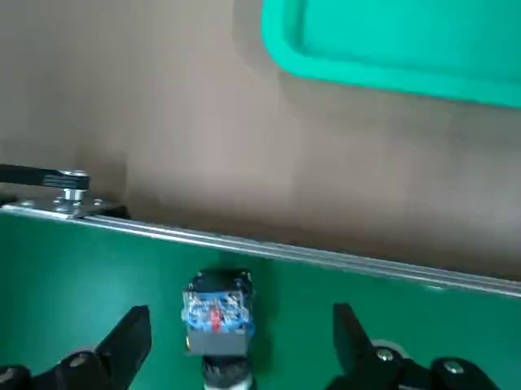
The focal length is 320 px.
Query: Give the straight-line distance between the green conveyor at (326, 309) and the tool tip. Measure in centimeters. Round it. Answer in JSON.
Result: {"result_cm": 7}
